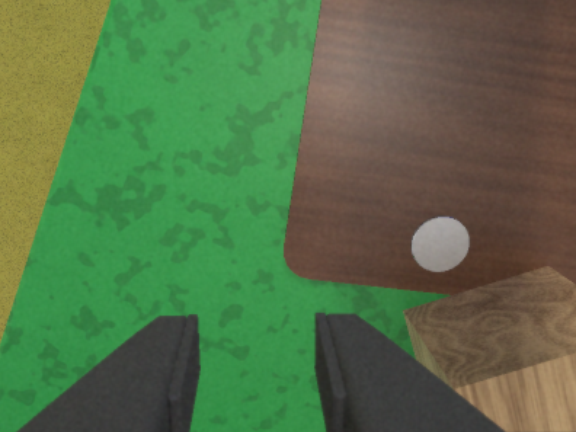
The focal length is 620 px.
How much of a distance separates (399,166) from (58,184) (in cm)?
11.5

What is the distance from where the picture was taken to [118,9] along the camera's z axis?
0.632 feet

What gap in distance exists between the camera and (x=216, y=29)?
197 millimetres

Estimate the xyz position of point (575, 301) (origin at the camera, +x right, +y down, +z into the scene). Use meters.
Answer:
(0.090, 0.027, 0.200)

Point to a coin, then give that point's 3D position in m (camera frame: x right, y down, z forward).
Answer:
(440,243), at (0.053, 0.010, 0.219)

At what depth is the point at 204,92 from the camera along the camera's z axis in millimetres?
202

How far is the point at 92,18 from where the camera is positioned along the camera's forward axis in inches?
35.78

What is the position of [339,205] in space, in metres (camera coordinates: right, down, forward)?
(0.017, -0.003, 0.214)

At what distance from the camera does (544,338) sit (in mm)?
186

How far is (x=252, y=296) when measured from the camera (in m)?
0.22

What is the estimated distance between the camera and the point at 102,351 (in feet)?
0.73

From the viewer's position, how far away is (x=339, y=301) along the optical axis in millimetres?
225

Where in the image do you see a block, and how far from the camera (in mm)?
(538,355), 178 mm

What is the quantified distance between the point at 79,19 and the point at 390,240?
82.5cm
